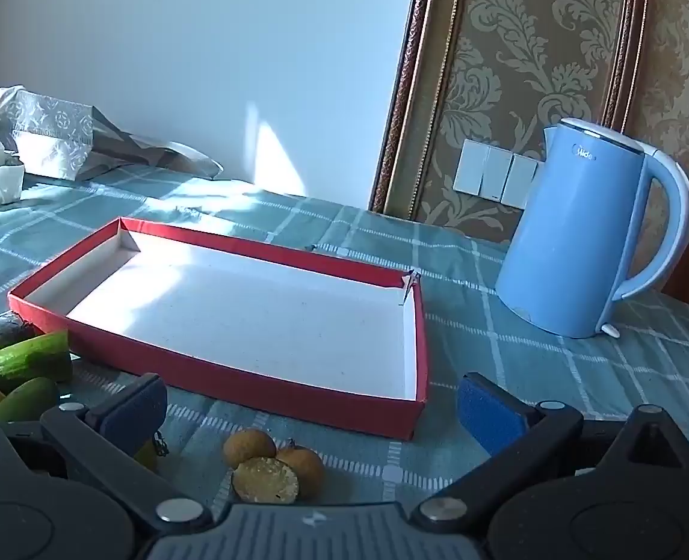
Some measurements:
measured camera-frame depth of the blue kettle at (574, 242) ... 447 millimeters
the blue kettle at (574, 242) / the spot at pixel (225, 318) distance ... 368 millimeters
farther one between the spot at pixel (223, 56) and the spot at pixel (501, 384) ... The spot at pixel (223, 56)
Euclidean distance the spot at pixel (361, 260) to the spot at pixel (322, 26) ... 463 millimeters
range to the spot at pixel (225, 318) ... 369 millimeters
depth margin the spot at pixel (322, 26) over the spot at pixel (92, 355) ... 430 millimeters
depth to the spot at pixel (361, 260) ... 538 millimeters
